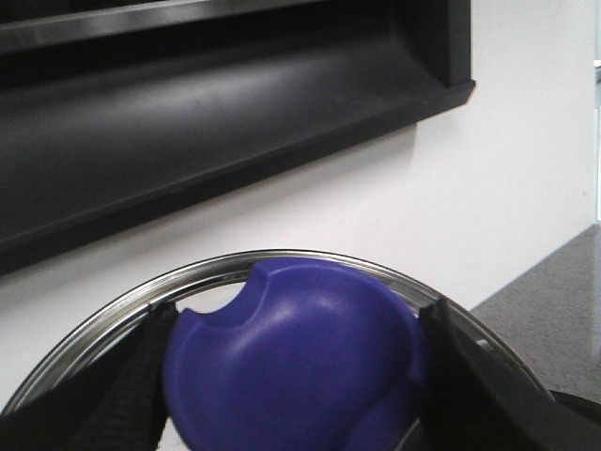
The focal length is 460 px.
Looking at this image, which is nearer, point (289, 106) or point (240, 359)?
point (240, 359)

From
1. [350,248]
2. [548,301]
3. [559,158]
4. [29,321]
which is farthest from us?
[559,158]

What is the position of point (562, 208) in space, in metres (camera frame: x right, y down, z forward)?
(0.406, 0.005, 0.721)

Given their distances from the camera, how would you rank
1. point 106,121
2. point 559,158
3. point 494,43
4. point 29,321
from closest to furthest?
point 106,121
point 29,321
point 494,43
point 559,158

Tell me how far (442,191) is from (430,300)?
0.403m

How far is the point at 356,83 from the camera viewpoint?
0.415 metres

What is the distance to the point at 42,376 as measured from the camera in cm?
14.9

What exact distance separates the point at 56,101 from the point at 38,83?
0.015m

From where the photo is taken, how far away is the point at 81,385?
0.072 meters

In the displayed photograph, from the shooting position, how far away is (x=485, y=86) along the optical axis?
0.577 m

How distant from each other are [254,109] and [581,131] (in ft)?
1.885

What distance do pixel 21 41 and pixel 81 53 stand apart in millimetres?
69

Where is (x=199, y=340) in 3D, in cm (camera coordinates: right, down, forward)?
(-2.1, 2.8, 9.5)

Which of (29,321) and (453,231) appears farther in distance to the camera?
(453,231)

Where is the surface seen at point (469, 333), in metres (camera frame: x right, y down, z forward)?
(0.065, 0.050, 0.181)

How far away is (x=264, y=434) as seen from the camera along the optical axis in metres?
0.090

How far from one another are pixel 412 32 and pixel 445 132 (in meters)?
0.151

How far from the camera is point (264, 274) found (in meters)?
0.106

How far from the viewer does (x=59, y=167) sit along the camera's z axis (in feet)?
0.980

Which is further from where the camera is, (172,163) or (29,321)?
(29,321)

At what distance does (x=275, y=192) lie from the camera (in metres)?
0.450

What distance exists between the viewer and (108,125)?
0.316 m

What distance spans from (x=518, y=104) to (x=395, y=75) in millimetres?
269
